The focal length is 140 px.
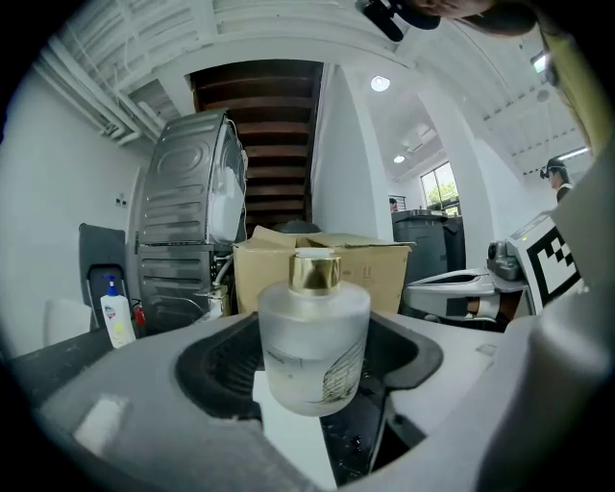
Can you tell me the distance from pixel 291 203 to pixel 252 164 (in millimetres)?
757

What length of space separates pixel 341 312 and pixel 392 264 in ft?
1.336

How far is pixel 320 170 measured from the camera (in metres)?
1.632

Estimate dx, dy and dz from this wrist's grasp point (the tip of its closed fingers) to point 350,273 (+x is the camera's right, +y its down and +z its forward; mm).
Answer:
(100, 26, 264)

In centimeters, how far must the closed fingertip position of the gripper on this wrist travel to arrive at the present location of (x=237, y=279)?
32.5

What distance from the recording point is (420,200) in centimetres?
578.4

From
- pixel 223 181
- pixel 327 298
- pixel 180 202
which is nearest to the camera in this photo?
pixel 327 298

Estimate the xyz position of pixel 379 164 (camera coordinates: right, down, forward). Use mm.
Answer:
(367, -420, 671)

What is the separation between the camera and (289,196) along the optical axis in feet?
6.415

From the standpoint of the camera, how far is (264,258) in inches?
13.86

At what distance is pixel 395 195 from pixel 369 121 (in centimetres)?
671.1

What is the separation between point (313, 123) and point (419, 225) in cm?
137.5

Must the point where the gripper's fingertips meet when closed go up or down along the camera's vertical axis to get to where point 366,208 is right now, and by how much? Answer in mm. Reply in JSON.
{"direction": "up", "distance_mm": 242}

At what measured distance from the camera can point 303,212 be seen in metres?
2.178

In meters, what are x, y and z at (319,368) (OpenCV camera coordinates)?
(0.005, 0.061, 0.058)

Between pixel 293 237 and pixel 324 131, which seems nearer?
pixel 293 237

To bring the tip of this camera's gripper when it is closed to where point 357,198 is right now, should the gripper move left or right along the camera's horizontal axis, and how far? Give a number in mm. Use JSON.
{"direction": "right", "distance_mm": 273}

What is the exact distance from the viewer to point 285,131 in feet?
4.191

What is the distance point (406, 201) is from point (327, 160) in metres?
6.566

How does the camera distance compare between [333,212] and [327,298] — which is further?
[333,212]

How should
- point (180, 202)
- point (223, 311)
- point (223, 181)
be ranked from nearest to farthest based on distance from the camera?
1. point (223, 311)
2. point (180, 202)
3. point (223, 181)

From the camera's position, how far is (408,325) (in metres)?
0.057

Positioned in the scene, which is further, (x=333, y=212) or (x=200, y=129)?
(x=333, y=212)

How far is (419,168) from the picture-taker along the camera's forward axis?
5.296 meters

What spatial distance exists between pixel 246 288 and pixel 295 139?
5.444 ft

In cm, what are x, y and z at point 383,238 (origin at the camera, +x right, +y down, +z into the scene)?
(35.1, -2.4, 64.4)

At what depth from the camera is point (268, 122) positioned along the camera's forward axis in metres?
1.244
